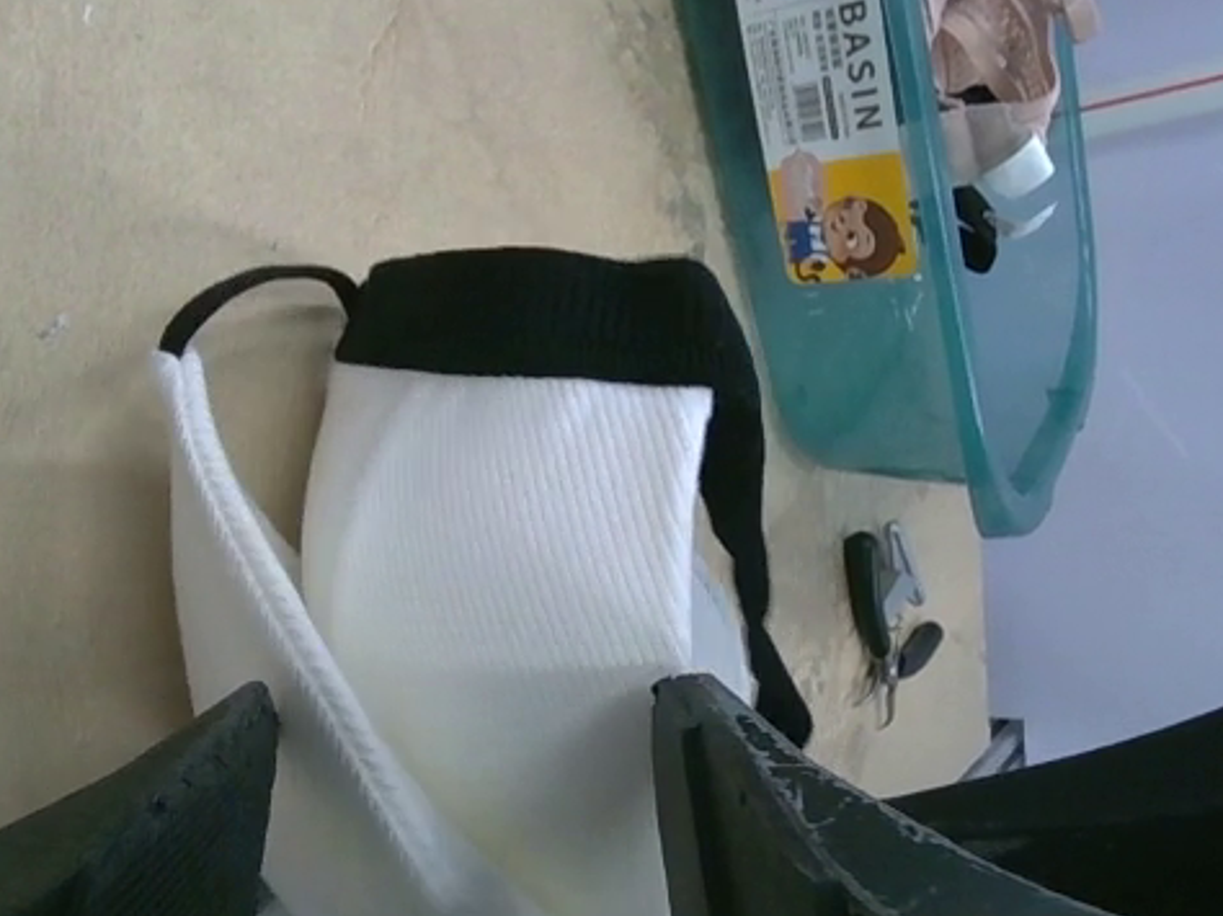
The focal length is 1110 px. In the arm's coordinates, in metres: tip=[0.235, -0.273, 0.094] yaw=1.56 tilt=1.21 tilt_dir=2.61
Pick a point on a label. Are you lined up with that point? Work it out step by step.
Label: pixel (801, 55)
Where the gripper would land, going straight down: (358, 692)
Error right in the image ≈ 0.199 m
Error up in the image ≈ 0.192 m
Image right, in the arm's axes = (cos(yaw), sin(yaw)) = (cos(1.56), sin(1.56)) = (0.011, 1.000)
Image up, in the arm's axes = (-sin(yaw), cos(yaw)) = (-1.000, 0.011)
Move = error right × image right + error up × image up = 0.199 × (0.011, 1.000) + 0.192 × (-1.000, 0.011) = (-0.190, 0.201) m
Target = tip + move = (0.235, -0.273) + (-0.190, 0.201) = (0.045, -0.072) m
Distance to move = √((-0.190)² + 0.201²) = 0.277 m
Lined up (within 0.02 m)? 0.277 ≥ 0.02, so no
